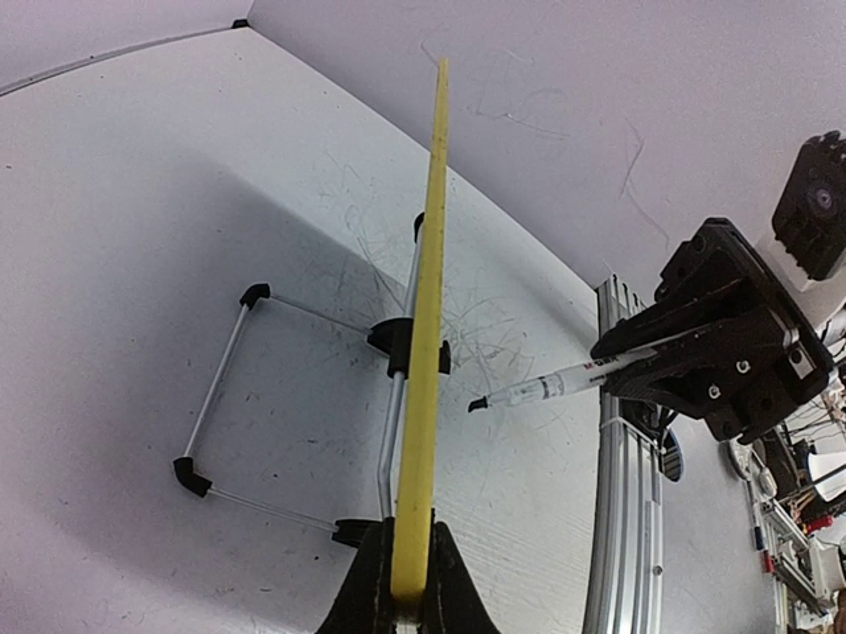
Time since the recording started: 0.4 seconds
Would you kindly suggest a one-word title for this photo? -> Robotics
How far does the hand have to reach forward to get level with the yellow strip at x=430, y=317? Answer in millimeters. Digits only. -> 26
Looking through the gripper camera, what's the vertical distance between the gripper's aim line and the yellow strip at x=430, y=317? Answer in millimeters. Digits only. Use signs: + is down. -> -43
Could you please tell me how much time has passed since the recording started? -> 0.4 seconds have passed since the recording started.
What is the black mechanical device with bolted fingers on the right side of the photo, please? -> A robot gripper
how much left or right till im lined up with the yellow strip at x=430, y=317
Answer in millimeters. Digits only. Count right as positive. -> +4
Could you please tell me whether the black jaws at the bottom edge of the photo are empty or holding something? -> Holding something
